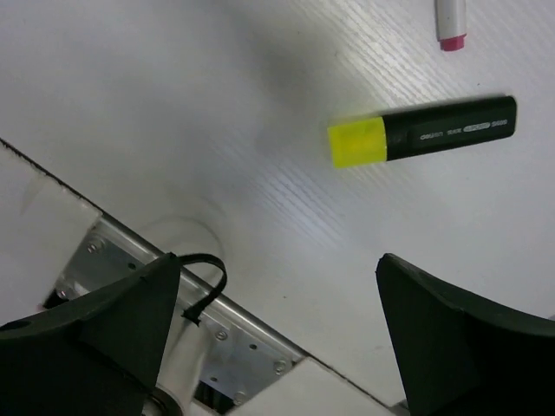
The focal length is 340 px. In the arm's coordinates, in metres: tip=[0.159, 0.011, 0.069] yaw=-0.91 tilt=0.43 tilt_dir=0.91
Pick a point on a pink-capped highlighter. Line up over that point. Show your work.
Pink-capped highlighter: at (452, 41)
Going straight down, the gripper lands at: (293, 188)
Gap right in the picture ~ 0.082 m
Gap up in the picture ~ 0.088 m
Picture right, in the arm's axes = (cos(yaw), sin(yaw)) = (cos(-0.91), sin(-0.91)) = (0.614, -0.790)
Picture up, in the arm's axes = (-sin(yaw), cos(yaw)) = (0.790, 0.614)
Move = gap right * picture right + gap up * picture up = 0.082 * (0.614, -0.790) + 0.088 * (0.790, 0.614) = (0.120, -0.011) m
Goal = tip + move = (0.159, 0.011) + (0.120, -0.011) = (0.279, 0.000) m
Length of the move = sqrt(0.120**2 + (-0.011)**2) = 0.121 m
Lined up before the move (within 0.02 m)? 0.121 >= 0.02, so no
